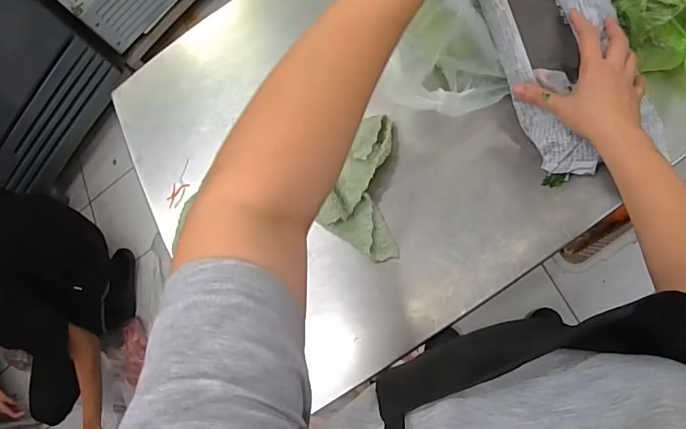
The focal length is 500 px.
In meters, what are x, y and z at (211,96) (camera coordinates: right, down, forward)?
(-0.170, -0.145, 0.596)

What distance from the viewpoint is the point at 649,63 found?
430 mm

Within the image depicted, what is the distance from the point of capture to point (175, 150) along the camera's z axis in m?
0.58

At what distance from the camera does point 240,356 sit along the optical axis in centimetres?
20.1

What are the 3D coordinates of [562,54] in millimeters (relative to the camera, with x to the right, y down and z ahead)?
(205, -158, 425)

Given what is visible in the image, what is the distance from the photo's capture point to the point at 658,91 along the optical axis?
0.46m

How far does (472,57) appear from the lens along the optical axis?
458 mm

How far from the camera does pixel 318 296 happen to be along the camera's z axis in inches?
19.59

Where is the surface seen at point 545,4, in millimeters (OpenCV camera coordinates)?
(190, -211, 426)

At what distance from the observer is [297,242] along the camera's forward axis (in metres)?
0.28

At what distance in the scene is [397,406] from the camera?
0.21 meters

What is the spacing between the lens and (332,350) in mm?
471
